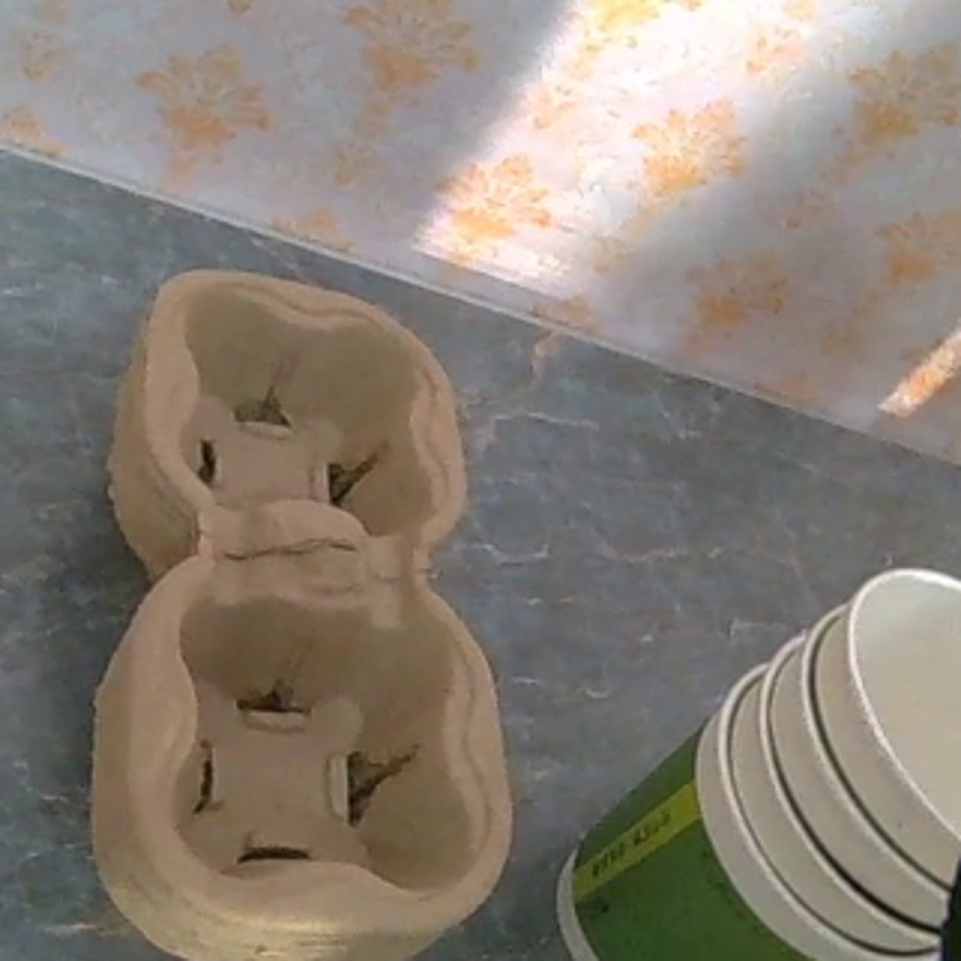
### Tool tip moves 30cm along its heading. Still short of the brown pulp cup carrier near column 300, row 785 afterwards?
no

### So is the brown pulp cup carrier near column 300, row 785 left of the fingers, or right of them?
left

